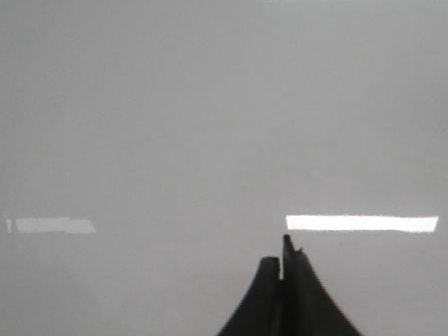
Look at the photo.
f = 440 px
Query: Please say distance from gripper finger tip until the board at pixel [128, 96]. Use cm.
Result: The board at pixel [128, 96] is 34.9 centimeters away.
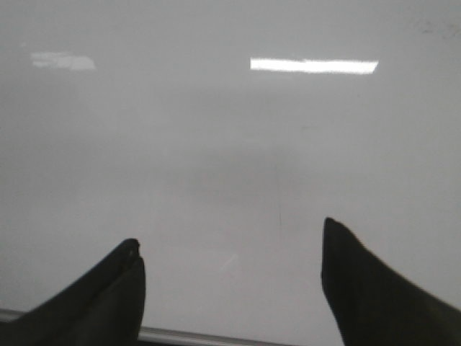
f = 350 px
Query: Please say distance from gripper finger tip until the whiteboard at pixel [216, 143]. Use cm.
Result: The whiteboard at pixel [216, 143] is 24.2 centimeters away.
